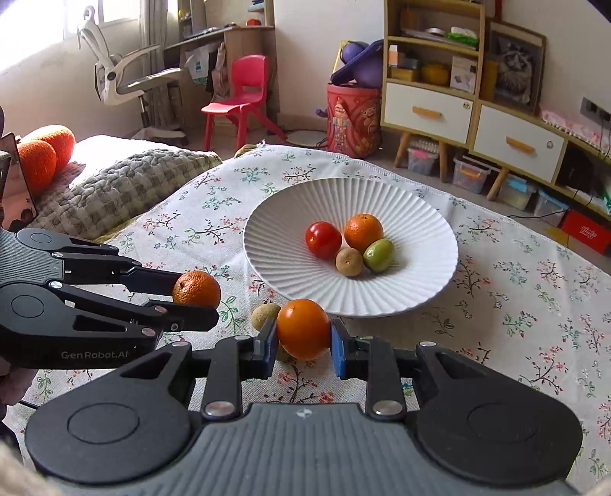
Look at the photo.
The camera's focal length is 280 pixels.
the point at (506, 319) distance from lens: 9 in
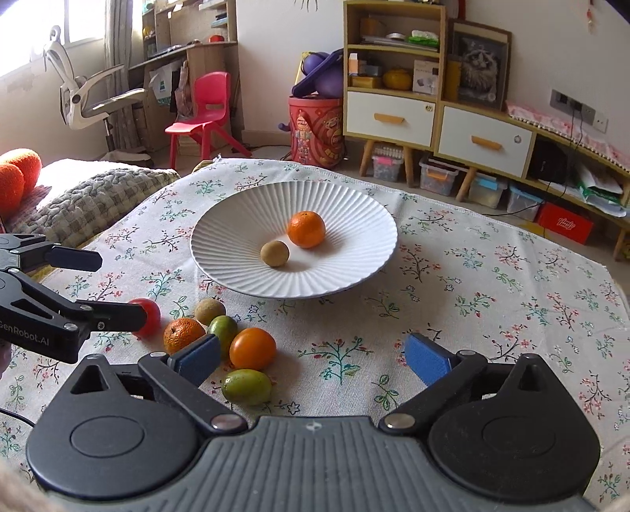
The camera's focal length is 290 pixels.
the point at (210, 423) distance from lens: 2 in
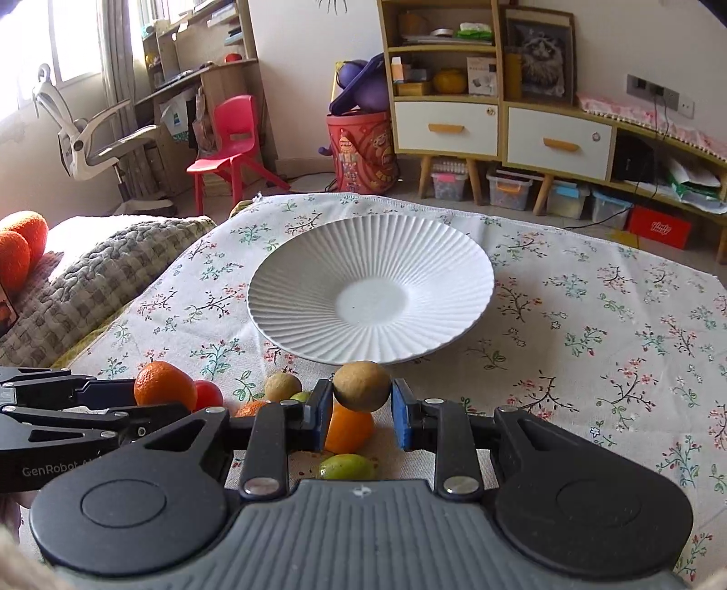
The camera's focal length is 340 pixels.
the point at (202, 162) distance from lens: 51 in
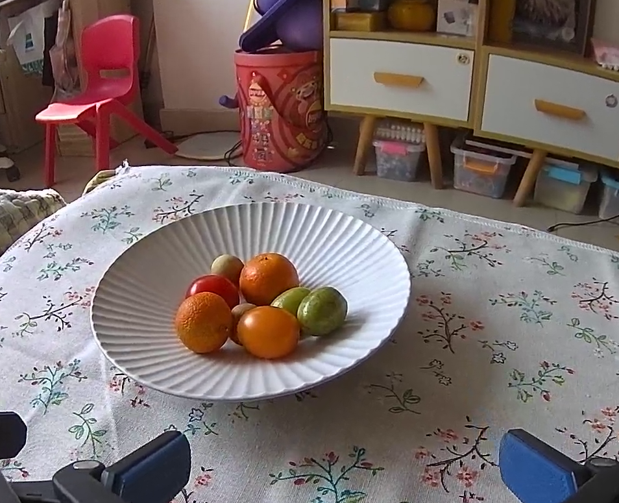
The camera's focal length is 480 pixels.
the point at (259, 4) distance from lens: 48 in
